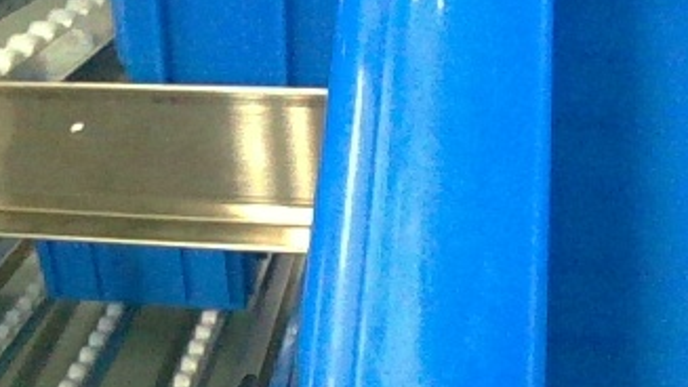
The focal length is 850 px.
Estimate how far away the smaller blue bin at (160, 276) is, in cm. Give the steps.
True span ≈ 32.4 cm
Opposite edges: (43, 270), (253, 282)
Span in pixels = √((253 - 43)² + (282 - 270)²) = 210 px
Distance from the camera = focal length · true span / span in pixels = 850 · 32.4 / 210 = 131.1 cm
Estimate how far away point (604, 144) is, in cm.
23.7
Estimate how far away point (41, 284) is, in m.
1.347
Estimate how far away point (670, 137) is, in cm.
24.5
